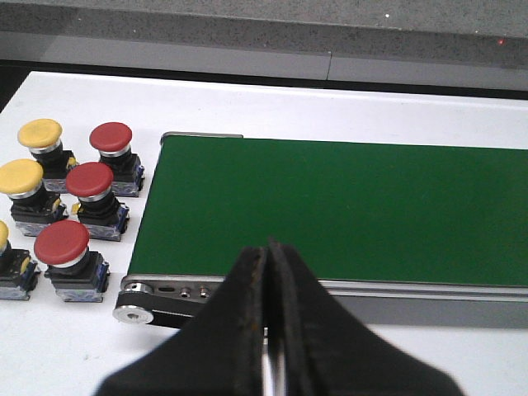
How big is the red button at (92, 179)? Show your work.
Physical size ≈ 3.7 cm
Endpoints: (66, 179), (112, 179)
Size in pixels = 112 − 66 = 46 px
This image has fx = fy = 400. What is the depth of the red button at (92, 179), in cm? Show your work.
Depth = focal length × physical size ÷ size in pixels = 400 × 3.7 ÷ 46 = 32.2 cm
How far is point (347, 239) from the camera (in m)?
0.319
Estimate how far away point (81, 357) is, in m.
0.316
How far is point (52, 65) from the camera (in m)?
0.567
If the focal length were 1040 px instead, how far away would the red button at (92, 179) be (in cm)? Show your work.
Depth = focal length × physical size ÷ size in pixels = 1040 × 3.7 ÷ 46 = 83.7 cm
